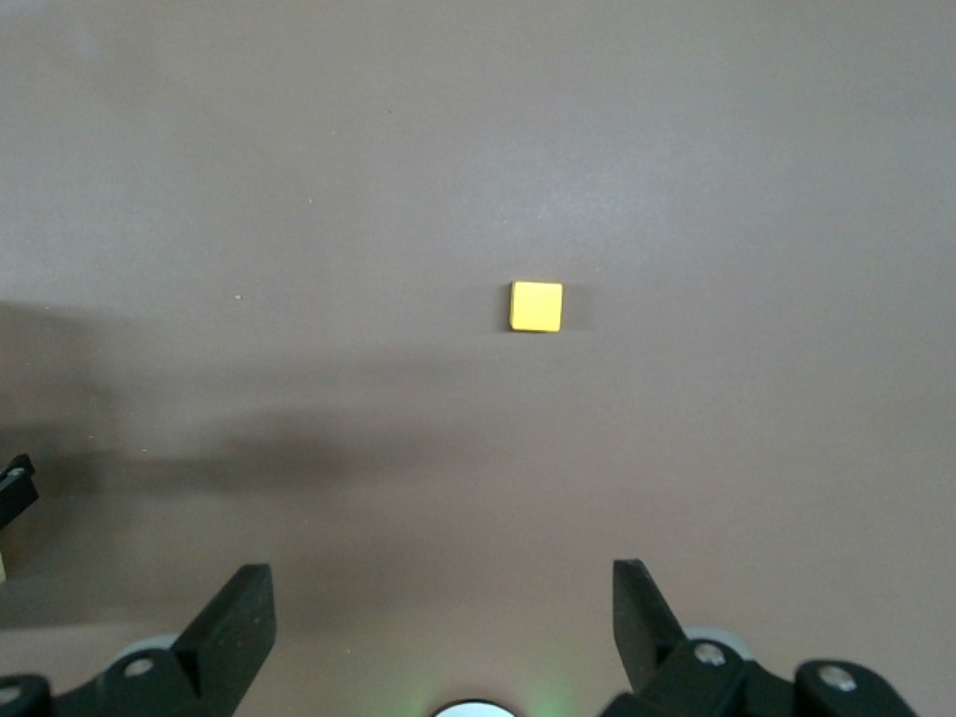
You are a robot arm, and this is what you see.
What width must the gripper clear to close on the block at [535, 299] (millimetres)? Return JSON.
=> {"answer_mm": 52}
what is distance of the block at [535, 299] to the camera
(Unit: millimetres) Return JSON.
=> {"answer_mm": 615}
